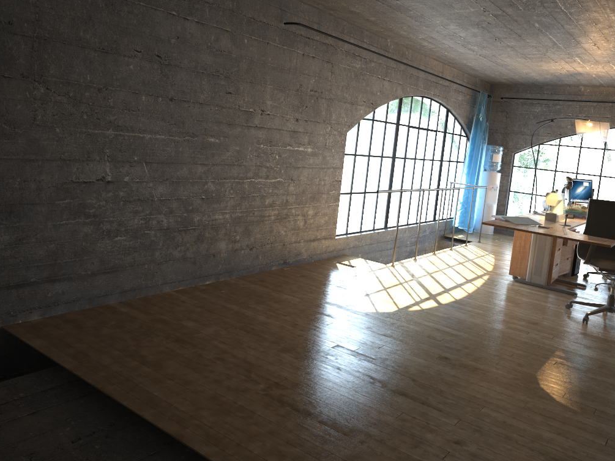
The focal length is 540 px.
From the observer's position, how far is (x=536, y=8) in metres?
4.22

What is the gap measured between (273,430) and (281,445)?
117 millimetres

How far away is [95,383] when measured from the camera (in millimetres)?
2700

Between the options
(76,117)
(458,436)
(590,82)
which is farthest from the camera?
(590,82)

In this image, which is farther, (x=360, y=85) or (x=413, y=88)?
(x=413, y=88)

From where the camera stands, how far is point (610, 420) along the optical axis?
2.91 m

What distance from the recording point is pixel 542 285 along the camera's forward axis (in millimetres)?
5634

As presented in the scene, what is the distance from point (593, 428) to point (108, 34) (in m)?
3.56

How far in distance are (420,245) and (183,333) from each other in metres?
5.05

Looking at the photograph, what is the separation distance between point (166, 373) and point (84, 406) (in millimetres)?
410

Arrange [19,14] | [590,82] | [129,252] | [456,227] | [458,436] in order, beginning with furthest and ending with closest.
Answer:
[456,227] > [590,82] > [129,252] > [19,14] > [458,436]

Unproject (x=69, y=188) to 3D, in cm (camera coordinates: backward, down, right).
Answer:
(-339, -27, -150)

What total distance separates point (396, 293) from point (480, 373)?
62.5 inches

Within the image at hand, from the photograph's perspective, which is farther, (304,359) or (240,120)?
(240,120)

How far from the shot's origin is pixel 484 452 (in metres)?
2.48

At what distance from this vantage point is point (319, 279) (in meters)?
5.04

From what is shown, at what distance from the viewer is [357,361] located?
3.31 m

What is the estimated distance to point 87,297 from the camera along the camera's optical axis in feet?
12.0

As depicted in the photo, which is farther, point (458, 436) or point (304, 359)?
point (304, 359)

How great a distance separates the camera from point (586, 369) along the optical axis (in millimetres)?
3565

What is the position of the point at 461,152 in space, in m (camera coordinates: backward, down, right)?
(-27.57, -4.02, 7.95)

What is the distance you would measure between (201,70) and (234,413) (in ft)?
8.43

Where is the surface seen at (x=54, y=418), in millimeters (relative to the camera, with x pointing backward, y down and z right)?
(-2518, 840, -1135)
